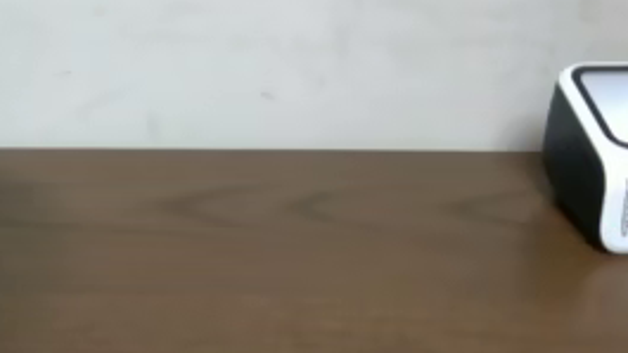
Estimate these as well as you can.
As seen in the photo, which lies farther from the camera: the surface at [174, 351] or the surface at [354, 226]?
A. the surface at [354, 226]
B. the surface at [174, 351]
A.
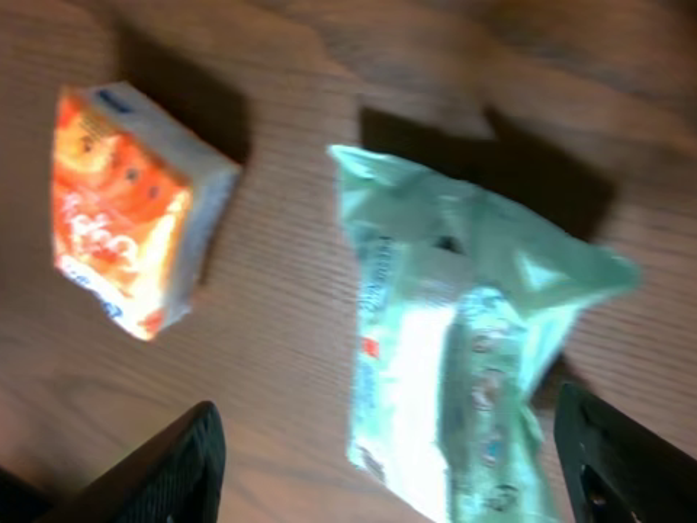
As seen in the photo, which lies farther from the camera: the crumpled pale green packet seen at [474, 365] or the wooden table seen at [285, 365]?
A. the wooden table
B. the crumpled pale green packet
A.
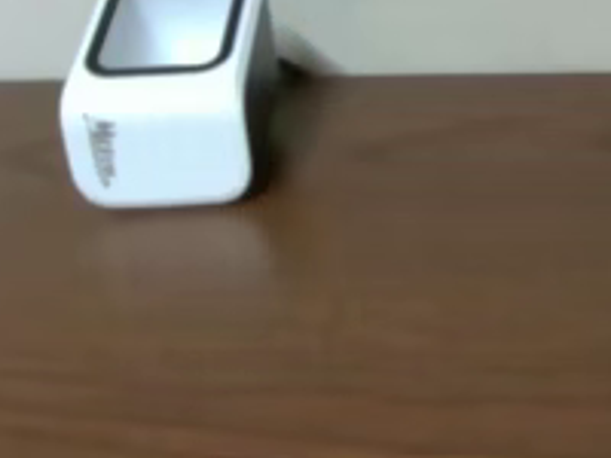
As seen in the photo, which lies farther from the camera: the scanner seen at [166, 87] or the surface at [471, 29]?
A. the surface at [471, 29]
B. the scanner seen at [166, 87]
A.
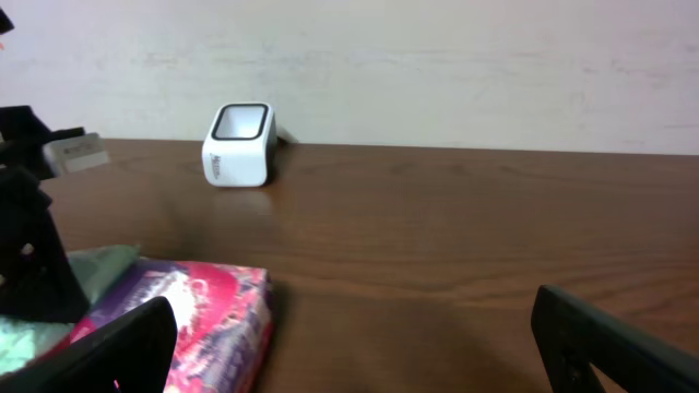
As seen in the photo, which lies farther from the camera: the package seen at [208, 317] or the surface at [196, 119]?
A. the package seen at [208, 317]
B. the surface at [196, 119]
B.
